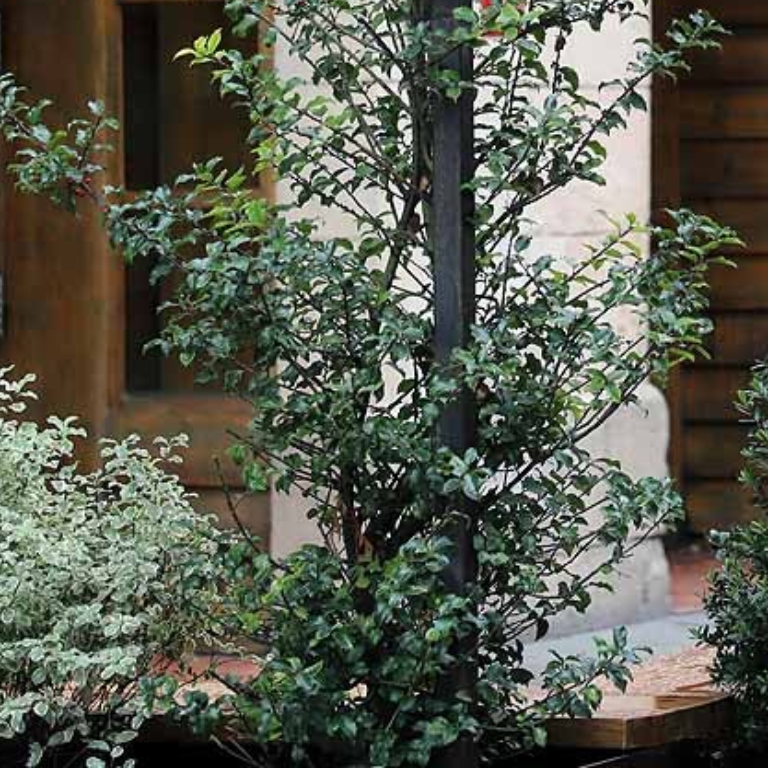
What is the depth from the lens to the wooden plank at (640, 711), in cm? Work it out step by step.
Edge pixels: (546, 744), (726, 693)
Real size across the line of sight ≈ 32.4 cm
Size in pixels = sqrt((726 - 546)^2 + (744 - 693)^2) = 187 px
Focal length ≈ 5700 px
Distance = focal length * real size / size in pixels = 5700 * 32.4 / 187 = 987.6 cm
